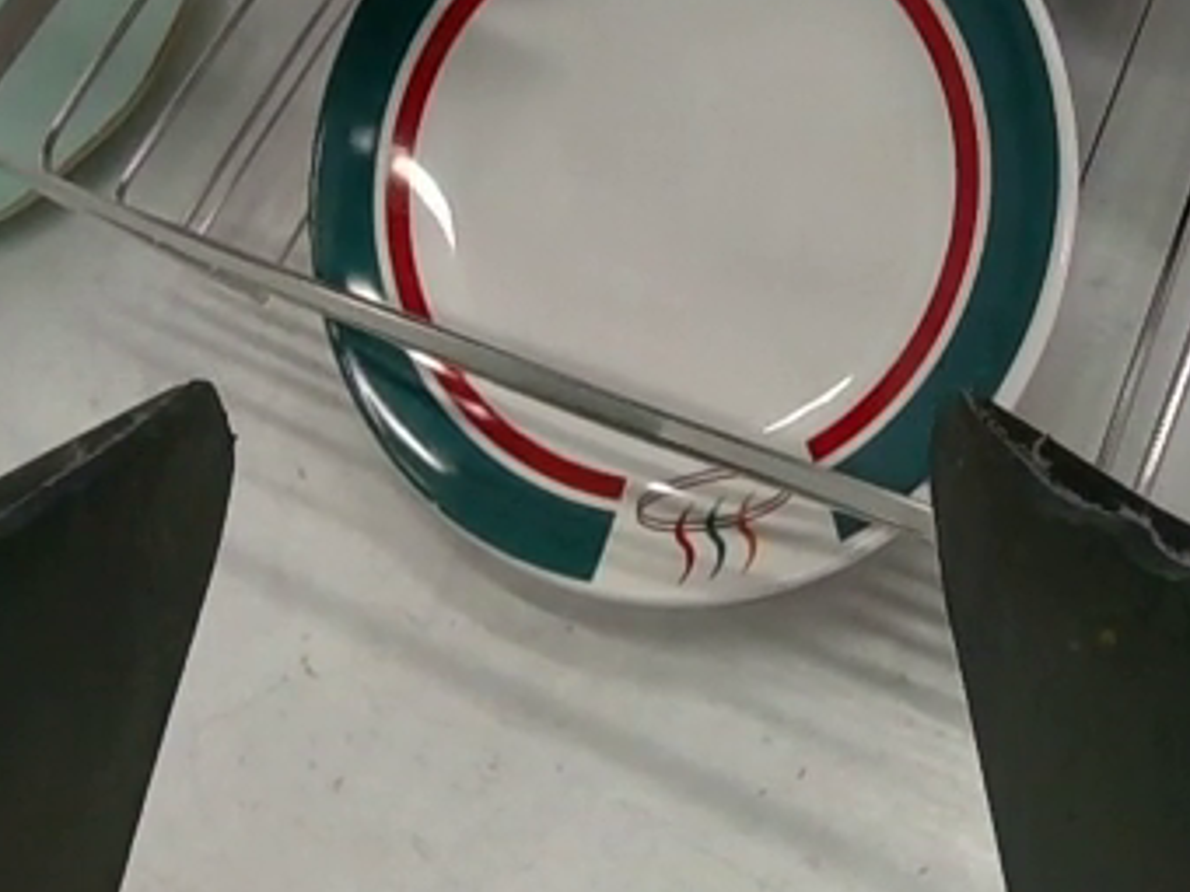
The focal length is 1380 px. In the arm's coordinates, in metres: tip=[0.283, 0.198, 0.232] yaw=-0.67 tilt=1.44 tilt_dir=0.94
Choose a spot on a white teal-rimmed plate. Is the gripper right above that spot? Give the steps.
White teal-rimmed plate: pixel (715, 138)
Where the gripper would land: (836, 796)
Error right in the picture ≈ -0.012 m
Error up in the picture ≈ 0.147 m
Picture right, in the arm's axes = (cos(yaw), sin(yaw)) = (cos(-0.67), sin(-0.67)) = (0.784, -0.621)
Picture up, in the arm's axes = (-sin(yaw), cos(yaw)) = (0.621, 0.784)
Move = error right × picture right + error up × picture up = -0.012 × (0.784, -0.621) + 0.147 × (0.621, 0.784) = (0.082, 0.123) m
Target = tip + move = (0.283, 0.198) + (0.082, 0.123) = (0.365, 0.321) m
Length of the move = √(0.082² + 0.123²) = 0.148 m
Lined up (within 0.02 m)? 0.148 ≥ 0.02, so no
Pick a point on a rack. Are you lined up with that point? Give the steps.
Rack: pixel (1181, 43)
Where the gripper would land: (836, 796)
Error right in the picture ≈ 0.114 m
Error up in the picture ≈ 0.202 m
Picture right, in the arm's axes = (cos(yaw), sin(yaw)) = (cos(-0.67), sin(-0.67)) = (0.784, -0.621)
Picture up, in the arm's axes = (-sin(yaw), cos(yaw)) = (0.621, 0.784)
Move = error right × picture right + error up × picture up = 0.114 × (0.784, -0.621) + 0.202 × (0.621, 0.784) = (0.215, 0.088) m
Target = tip + move = (0.283, 0.198) + (0.215, 0.088) = (0.498, 0.286) m
Length of the move = √(0.215² + 0.088²) = 0.232 m
Lined up (within 0.02 m)? 0.232 ≥ 0.02, so no
